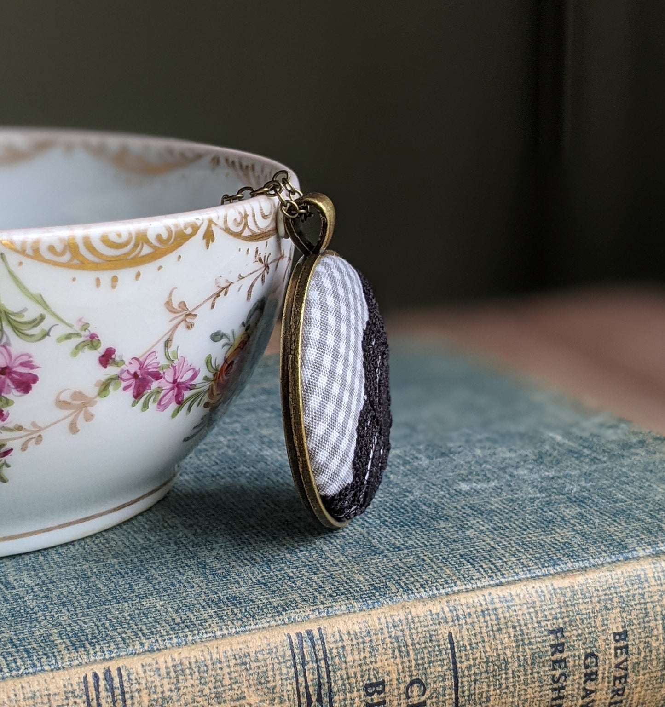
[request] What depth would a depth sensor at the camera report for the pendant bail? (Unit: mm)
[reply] About 232 mm from the camera.
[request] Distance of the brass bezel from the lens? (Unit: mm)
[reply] 220 mm or so.
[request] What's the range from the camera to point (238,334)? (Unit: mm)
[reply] 232 mm or so.
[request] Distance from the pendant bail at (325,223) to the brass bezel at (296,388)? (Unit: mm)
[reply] Best guess: 29 mm.
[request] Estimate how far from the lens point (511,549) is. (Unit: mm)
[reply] It's about 233 mm away.
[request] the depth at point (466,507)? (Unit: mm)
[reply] Point (466,507) sits about 250 mm away.
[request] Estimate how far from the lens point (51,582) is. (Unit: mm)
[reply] Roughly 226 mm from the viewpoint.
